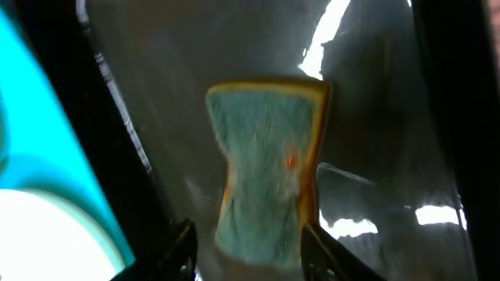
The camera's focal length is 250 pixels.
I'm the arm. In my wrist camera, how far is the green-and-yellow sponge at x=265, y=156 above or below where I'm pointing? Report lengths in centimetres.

Up by 1.4 cm

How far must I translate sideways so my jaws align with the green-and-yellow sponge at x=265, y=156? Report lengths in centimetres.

Right by 0.8 cm

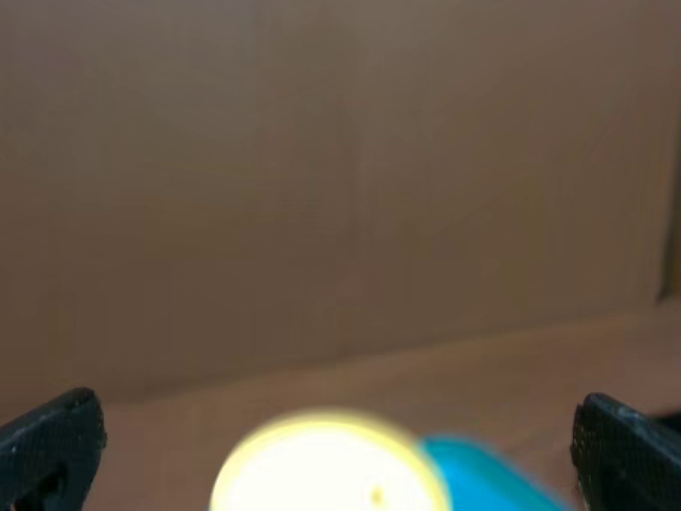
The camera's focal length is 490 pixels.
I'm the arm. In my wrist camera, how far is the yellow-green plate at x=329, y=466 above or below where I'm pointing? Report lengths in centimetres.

Down by 29.7 cm

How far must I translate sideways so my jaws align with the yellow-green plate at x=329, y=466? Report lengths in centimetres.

Left by 0.7 cm

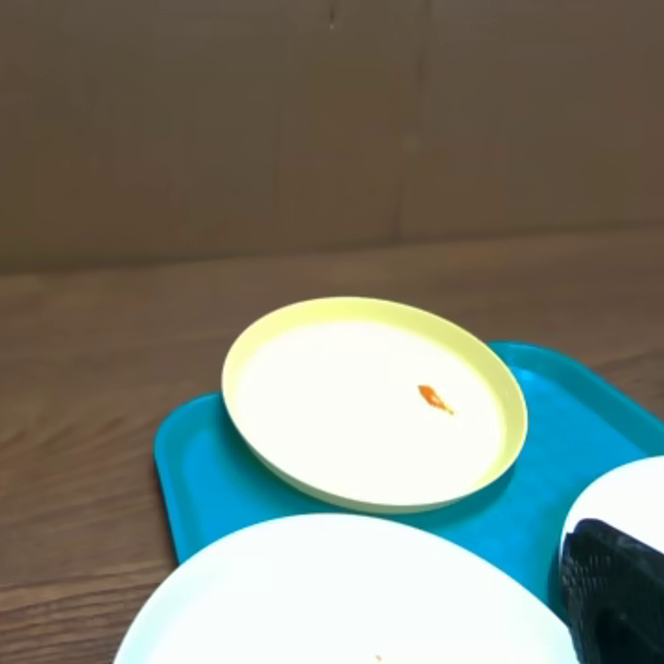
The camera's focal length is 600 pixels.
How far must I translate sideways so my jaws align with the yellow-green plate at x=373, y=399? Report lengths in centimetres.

Right by 6.5 cm

